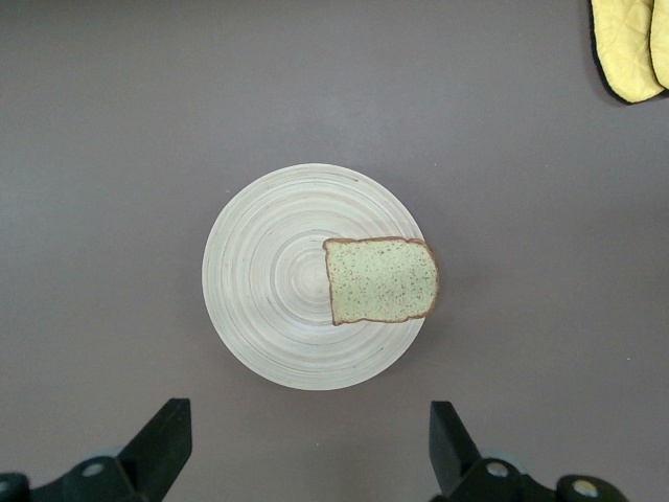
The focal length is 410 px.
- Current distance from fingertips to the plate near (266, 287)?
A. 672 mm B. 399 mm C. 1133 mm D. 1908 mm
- B.
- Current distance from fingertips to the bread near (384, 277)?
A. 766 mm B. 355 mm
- B.
